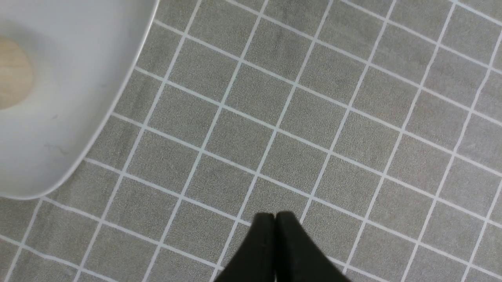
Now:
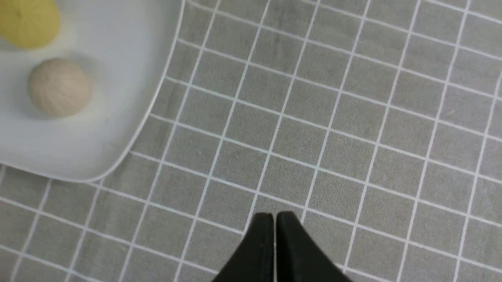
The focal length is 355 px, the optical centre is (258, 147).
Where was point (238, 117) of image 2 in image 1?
[223, 127]
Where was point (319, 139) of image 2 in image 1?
[317, 163]
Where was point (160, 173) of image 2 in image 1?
[120, 187]
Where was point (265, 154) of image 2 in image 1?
[251, 175]
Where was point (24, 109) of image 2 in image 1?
out of view
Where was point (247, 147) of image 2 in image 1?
[230, 165]
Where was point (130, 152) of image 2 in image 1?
[83, 159]
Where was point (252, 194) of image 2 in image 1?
[232, 221]
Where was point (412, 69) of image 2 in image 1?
[435, 90]
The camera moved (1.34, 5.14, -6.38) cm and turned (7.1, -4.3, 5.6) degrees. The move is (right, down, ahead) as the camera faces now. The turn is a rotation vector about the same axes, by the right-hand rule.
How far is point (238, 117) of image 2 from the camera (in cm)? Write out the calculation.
Same point in image 1: (223, 127)
Lens distortion: small
Without the rotation = (223, 127) rotated by (-7.1, 4.3, -5.6) degrees = (250, 173)
Shift in y = 173 - 117 = 56 px
Pixels from centre = 173 - 147 = 26 px
Depth = (focal length * move down - pixels from centre * move ahead) / shift = (355 * 5.14 - 26 * (-6.38)) / 56 = (1824.7 - (-165.88)) / 56 = 1990.58 / 56 = 35.5 cm
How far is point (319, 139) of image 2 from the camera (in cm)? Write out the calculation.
Same point in image 1: (317, 163)
Lens distortion: small
Without the rotation = (317, 163) rotated by (-7.1, 4.3, -5.6) degrees = (349, 201)
Shift in y = 201 - 139 = 62 px
Pixels from centre = 201 - 147 = 54 px
Depth = (focal length * move down - pixels from centre * move ahead) / shift = (355 * 5.14 - 54 * (-6.38)) / 62 = (1824.7 - (-344.52)) / 62 = 2169.22 / 62 = 35.0 cm
